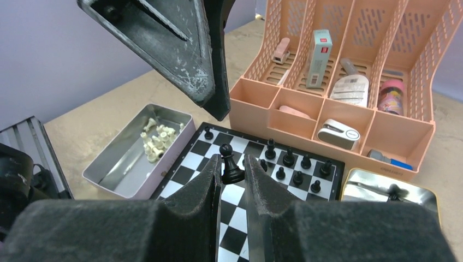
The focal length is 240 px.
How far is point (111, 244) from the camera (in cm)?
3.0
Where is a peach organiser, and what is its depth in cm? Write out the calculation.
Location: (392, 34)
Edges: (260, 49), (431, 91)
Size in pixels = √((431 - 260)² + (91 - 49)²) = 176 px
True size ≈ 33.0 cm
Distance from the camera = focal length × true size / size in pixels = 240 × 33.0 / 176 = 45.0 cm
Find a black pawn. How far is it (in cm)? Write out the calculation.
Location: (233, 174)
Edges: (230, 146), (233, 183)
Size in pixels = √((233 - 230)² + (183 - 146)²) = 37 px
True size ≈ 2.3 cm
Distance from the camera = focal length × true size / size in pixels = 240 × 2.3 / 37 = 14.9 cm
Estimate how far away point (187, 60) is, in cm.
12.6
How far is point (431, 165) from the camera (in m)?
0.403
